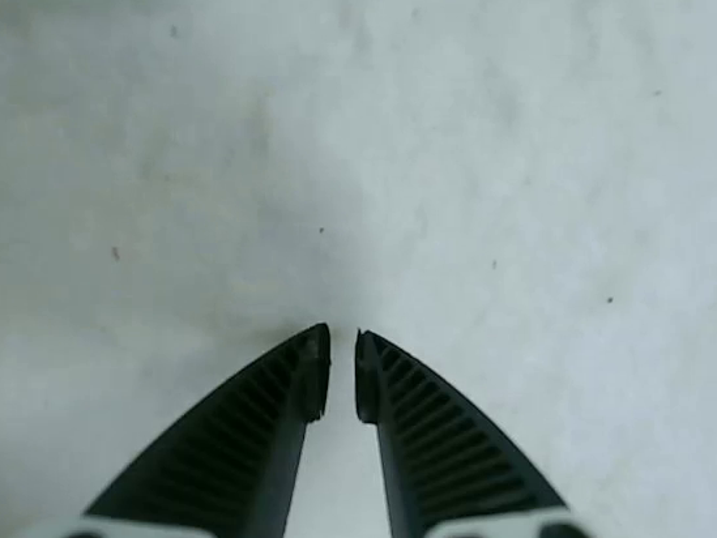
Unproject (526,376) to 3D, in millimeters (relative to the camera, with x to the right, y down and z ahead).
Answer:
(41, 26, 142)

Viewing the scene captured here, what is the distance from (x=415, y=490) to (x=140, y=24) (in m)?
0.097

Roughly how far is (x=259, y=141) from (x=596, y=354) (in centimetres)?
9.3

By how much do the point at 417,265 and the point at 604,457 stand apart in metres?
0.073

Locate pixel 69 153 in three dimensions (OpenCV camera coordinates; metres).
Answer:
(-0.057, -0.023, 0.119)

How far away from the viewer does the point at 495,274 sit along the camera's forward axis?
0.443 feet

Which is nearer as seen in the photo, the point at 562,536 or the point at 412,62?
the point at 562,536

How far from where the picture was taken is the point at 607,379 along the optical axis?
0.473ft

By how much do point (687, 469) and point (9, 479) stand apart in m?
0.169

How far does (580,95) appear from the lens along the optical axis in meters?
0.127

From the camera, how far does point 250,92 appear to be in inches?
4.69

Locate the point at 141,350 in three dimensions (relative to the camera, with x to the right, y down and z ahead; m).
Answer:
(-0.048, 0.018, 0.133)

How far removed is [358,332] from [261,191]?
1.53 inches

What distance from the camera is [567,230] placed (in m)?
0.134

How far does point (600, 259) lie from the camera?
0.446ft

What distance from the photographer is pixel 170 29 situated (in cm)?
11.5

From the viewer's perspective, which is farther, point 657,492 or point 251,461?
point 657,492

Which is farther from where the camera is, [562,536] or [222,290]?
[222,290]

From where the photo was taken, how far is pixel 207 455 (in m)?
0.093

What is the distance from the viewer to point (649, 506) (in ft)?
0.509

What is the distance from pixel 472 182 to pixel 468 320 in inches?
1.27
